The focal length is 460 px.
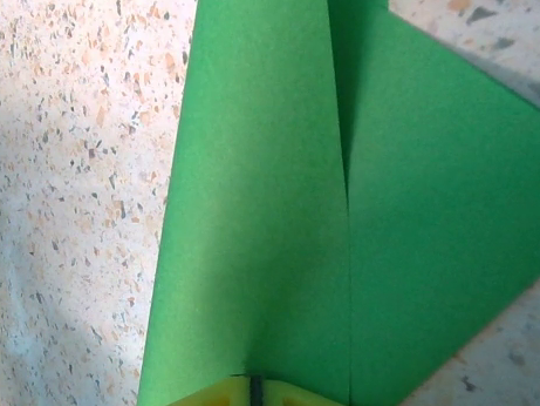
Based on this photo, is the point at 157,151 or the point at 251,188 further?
the point at 157,151

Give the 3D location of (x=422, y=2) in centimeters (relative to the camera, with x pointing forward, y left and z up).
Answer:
(6.7, -2.1, 2.8)

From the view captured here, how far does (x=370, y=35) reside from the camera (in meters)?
0.069

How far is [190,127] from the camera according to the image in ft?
0.298

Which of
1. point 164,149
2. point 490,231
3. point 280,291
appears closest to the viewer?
point 490,231

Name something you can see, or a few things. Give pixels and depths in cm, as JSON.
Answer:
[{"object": "green folds", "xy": [346, 205], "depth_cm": 7.3}]

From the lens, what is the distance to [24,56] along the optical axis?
150 mm

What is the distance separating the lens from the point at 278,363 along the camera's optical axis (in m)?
0.086

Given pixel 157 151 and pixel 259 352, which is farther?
pixel 157 151

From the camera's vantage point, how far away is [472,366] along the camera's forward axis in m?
0.066

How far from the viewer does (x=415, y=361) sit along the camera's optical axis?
0.070 metres

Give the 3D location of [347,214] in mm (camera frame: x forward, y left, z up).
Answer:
(74, -12, -2)

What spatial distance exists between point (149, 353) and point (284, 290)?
0.046m

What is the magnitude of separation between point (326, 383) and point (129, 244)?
0.065m

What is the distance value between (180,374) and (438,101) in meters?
0.077

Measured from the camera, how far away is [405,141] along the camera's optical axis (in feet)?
0.219

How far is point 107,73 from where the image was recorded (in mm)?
120
